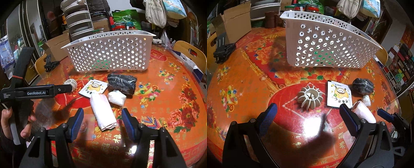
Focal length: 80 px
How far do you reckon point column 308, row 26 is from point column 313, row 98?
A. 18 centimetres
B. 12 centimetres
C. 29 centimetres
B
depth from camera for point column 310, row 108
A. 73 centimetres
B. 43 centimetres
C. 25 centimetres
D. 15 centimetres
D
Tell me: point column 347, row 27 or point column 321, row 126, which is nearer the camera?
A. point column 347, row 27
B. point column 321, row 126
B
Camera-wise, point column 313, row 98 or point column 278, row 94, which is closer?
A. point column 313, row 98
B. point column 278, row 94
A
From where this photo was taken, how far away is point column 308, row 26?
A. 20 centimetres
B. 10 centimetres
B
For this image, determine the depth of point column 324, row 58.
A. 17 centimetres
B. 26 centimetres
A
